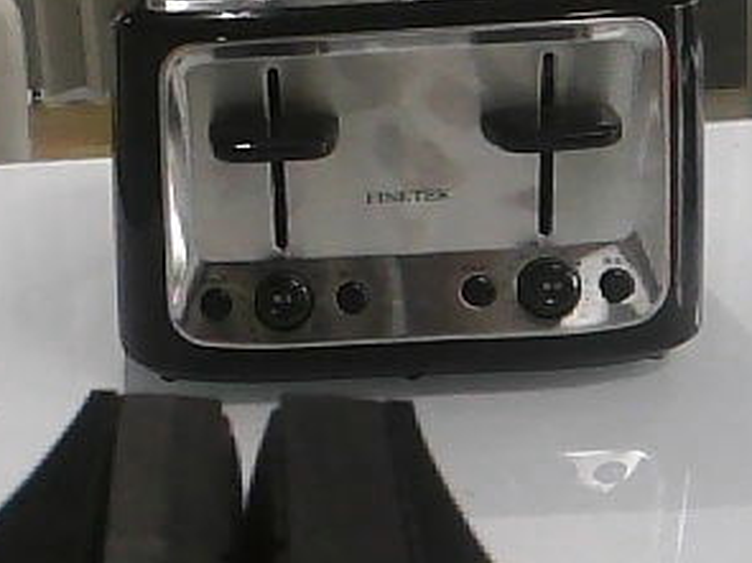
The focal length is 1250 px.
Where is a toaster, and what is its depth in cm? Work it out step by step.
Position in the image: (406, 151)
Endpoints: (116, 163), (699, 142)
Span in pixels = sqrt((699 - 116)^2 + (163 - 142)^2) = 583 px
Physical span: about 24.6 cm
Depth = focal length * physical span / span in pixels = 1250 * 24.6 / 583 = 52.7 cm
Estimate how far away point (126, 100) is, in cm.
52.6
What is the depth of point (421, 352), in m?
0.543
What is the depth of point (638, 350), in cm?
54.6
